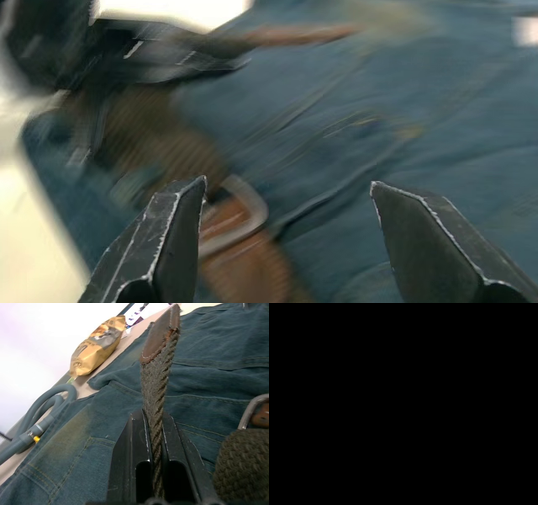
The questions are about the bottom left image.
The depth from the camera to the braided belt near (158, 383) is 3in.
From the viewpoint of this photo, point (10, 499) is 9in away.
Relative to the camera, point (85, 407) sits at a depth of 12in.
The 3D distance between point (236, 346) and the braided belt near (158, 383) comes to 7in.
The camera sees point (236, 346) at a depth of 8in.
